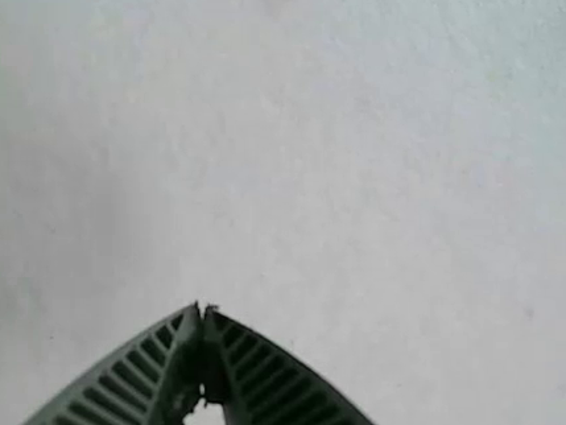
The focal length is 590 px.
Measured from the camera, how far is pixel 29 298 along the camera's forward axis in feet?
0.514

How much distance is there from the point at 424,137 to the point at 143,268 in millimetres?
123

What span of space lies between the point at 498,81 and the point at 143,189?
0.165 meters

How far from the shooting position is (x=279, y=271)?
191mm

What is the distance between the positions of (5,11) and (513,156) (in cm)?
19.7

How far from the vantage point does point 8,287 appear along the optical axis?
0.509 ft

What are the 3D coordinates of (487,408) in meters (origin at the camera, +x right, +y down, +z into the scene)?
(0.068, 0.066, 0.207)

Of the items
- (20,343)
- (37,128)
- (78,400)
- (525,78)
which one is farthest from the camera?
(525,78)

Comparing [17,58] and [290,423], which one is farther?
[17,58]

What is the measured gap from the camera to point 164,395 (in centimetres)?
10.1

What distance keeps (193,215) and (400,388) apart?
3.42 inches

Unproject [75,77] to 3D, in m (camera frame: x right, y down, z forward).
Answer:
(-0.065, -0.042, 0.183)

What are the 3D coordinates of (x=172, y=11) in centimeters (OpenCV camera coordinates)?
(-3.9, -7.0, 20.6)

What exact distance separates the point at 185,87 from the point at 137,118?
0.83 inches

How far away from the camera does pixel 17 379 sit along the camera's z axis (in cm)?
14.9

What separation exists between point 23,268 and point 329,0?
0.155 meters

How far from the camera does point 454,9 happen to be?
0.266 metres

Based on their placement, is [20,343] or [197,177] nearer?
[20,343]

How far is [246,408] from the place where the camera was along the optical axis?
0.322 feet

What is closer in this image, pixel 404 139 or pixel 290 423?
pixel 290 423

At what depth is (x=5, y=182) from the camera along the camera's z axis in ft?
0.537

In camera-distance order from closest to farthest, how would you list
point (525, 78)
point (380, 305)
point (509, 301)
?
point (380, 305), point (509, 301), point (525, 78)

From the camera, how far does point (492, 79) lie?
0.261 m
